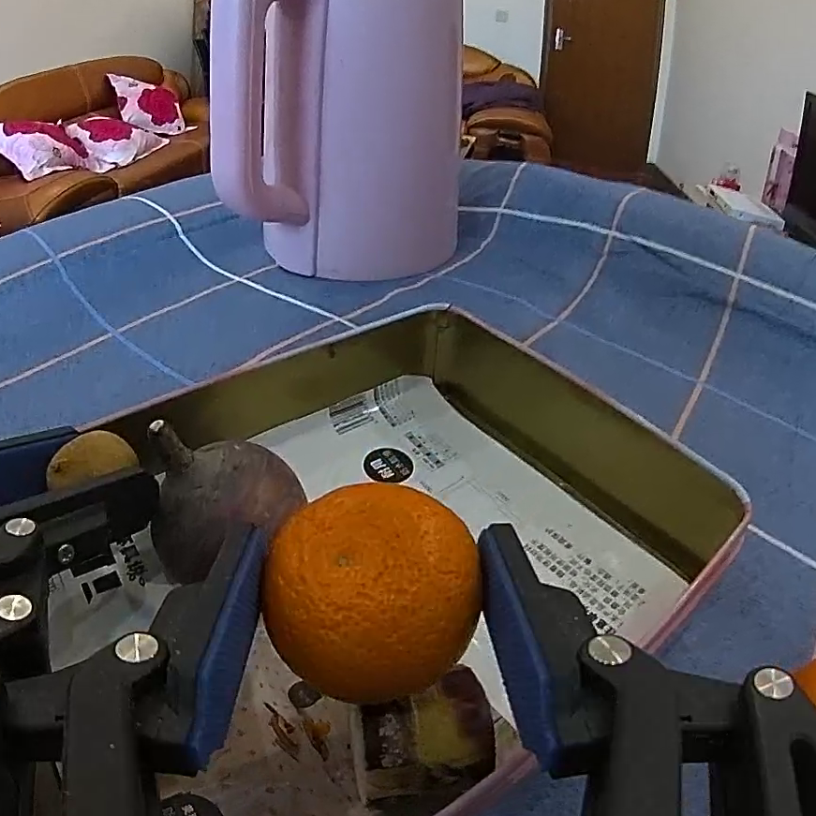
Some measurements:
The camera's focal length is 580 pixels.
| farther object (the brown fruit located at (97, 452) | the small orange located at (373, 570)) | the brown fruit |
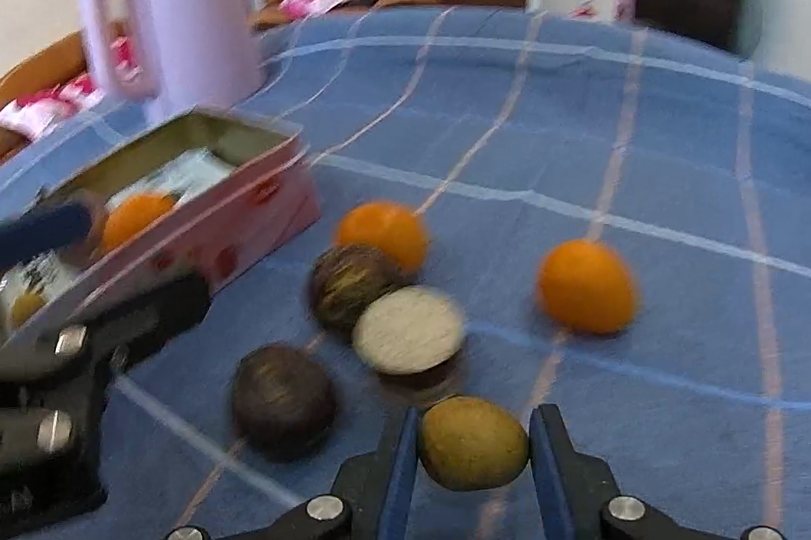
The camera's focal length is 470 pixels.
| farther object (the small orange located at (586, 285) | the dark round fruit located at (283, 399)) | the small orange |
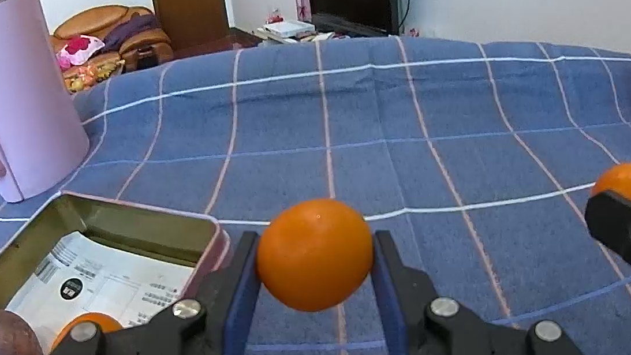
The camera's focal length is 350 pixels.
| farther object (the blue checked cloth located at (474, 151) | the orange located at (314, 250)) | the blue checked cloth |
